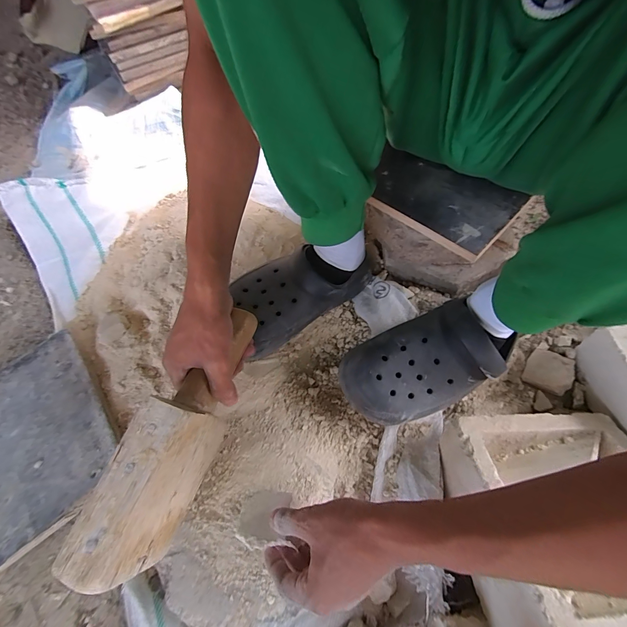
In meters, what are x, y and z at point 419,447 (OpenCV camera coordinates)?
(0.135, 0.170, 0.414)

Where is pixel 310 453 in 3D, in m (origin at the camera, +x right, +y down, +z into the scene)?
(-0.003, 0.172, 0.402)

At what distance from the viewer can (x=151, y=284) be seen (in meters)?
0.50

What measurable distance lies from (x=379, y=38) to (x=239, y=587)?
1.548 ft

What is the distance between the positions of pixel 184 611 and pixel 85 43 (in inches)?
49.27

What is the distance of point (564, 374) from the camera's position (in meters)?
0.44

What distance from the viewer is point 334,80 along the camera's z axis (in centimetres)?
21.8

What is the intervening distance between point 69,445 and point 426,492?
44.8cm

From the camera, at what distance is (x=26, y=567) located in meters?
0.40

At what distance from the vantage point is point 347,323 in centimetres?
52.0

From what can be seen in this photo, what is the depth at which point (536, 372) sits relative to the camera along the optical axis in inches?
18.00

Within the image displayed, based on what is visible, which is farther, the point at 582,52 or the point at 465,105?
the point at 465,105

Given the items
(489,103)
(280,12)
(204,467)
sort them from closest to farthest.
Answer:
1. (280,12)
2. (489,103)
3. (204,467)

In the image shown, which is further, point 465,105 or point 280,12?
point 465,105

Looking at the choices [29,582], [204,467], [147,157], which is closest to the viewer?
[204,467]

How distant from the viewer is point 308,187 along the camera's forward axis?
304 millimetres

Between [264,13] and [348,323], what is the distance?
394mm

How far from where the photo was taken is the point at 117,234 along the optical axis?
2.019 ft

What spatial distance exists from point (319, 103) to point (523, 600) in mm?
418

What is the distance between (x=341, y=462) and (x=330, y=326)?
20.0cm

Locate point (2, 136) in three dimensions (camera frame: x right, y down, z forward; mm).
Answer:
(-716, -408, 752)

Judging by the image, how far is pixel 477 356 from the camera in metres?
0.37

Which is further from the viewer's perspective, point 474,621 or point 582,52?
point 474,621
